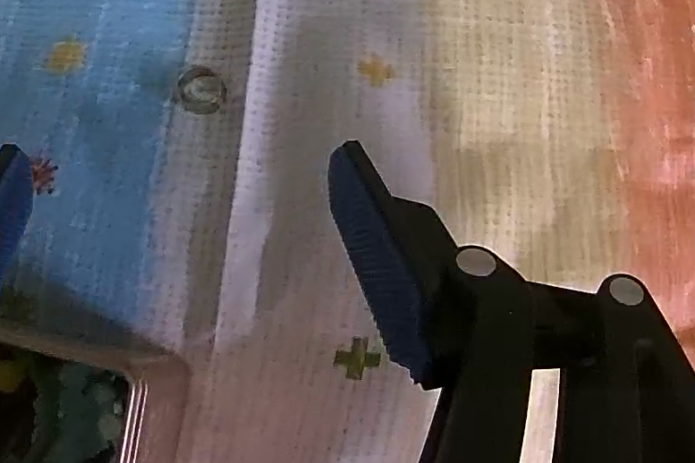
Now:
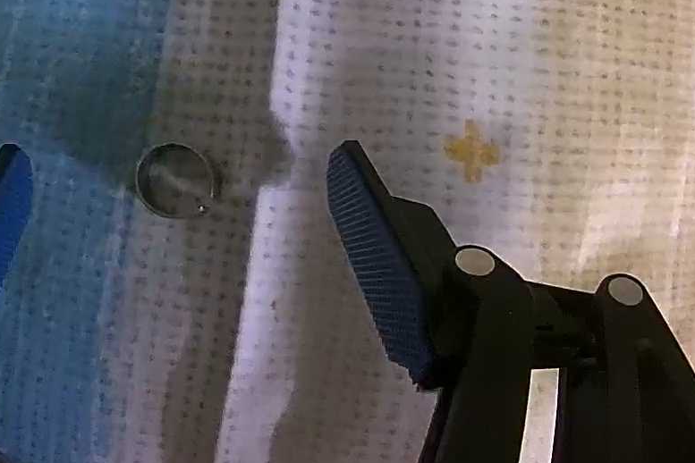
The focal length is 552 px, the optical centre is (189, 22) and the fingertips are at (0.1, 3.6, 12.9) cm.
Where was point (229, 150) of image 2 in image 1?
[231, 74]
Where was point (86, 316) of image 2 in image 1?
[142, 178]
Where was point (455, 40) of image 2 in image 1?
[364, 9]
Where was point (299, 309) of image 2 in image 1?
[275, 165]
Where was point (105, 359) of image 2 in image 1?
[153, 208]
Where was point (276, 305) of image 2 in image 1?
[260, 162]
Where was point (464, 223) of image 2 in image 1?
[374, 118]
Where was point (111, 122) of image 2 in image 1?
[161, 65]
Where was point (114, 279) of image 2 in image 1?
[161, 153]
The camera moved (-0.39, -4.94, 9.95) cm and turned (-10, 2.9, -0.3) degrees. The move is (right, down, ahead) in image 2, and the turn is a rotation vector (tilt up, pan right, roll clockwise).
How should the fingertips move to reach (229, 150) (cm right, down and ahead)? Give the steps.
Same point in image 1: (231, 74)
Lens distortion: small
With the camera's turn undone = (231, 74) rotated by (10, -2.9, 0.3) degrees = (203, -22)
Disparity in y = -22 − 150 = -172 px
Pixels from centre = -22 − 22 = -44 px
Depth = (focal length × move down − pixels from centre × move ahead) / disparity = (552 × (-4.94) − (-44) × 9.95) / (-172) = (-2726.88 − (-437.8)) / (-172) = -2289.08 / (-172) = 13.3 cm
Right of the camera = (x − centre x) × depth / focal length = (229 − 189) × 13.3 / 552 = 1.0 cm
Down from the camera = (y − centre y) × depth / focal length = (150 − 22) × 13.3 / 552 = 3.1 cm
Offset = (right, down, depth) − fingertips = (1.0, 3.1, 13.3) − (0.1, 3.6, 12.9) = (0.9, -0.5, 0.4) cm
Would the fingertips close on that exact spot? yes
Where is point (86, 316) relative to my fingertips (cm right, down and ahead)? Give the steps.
Same point in image 1: (142, 178)
Lens distortion: too large to triangulate
Depth by eye ≈ 12.4 cm
Right of the camera ≈ -2.6 cm
Down from the camera ≈ 7.5 cm
Offset = (right, down, depth) − fingertips = (-2.6, 7.5, 12.4) − (0.1, 3.6, 12.9) = (-2.7, 3.9, -0.5) cm
Would the fingertips close on that exact spot? no
